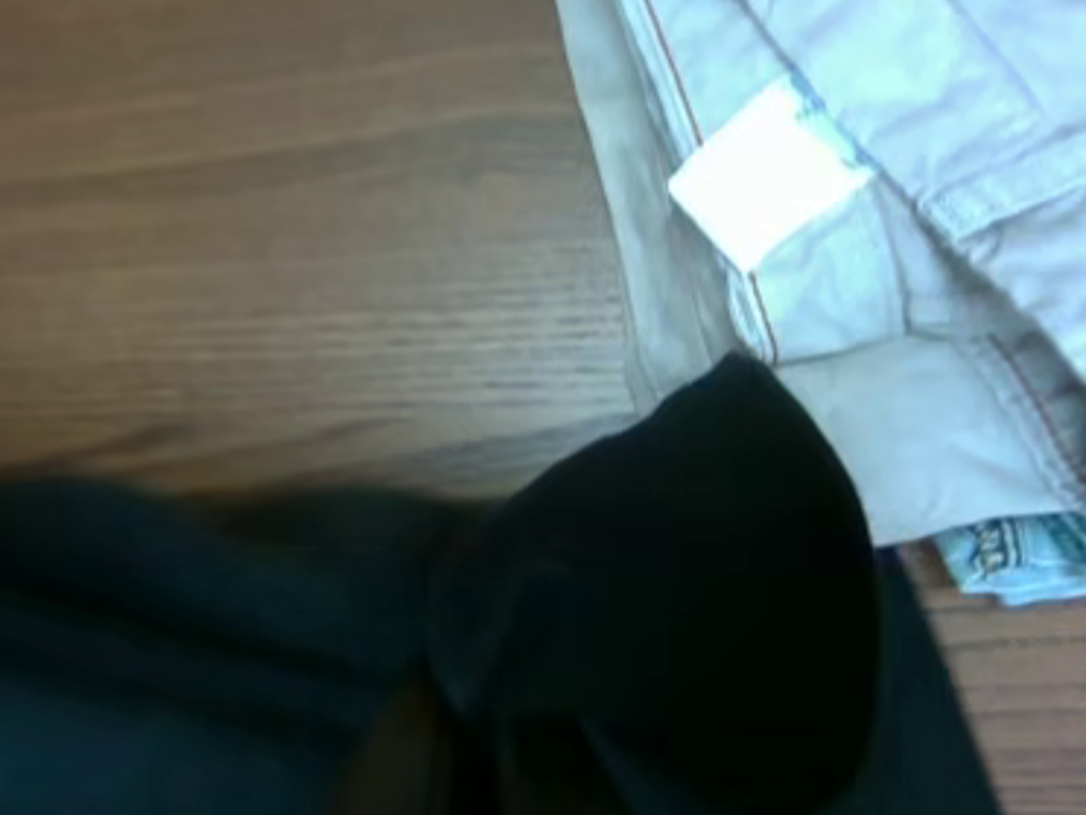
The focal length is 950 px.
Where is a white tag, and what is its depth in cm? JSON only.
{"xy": [763, 179], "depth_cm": 23.2}
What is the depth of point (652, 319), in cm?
28.2
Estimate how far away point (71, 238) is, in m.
0.348
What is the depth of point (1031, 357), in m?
0.220
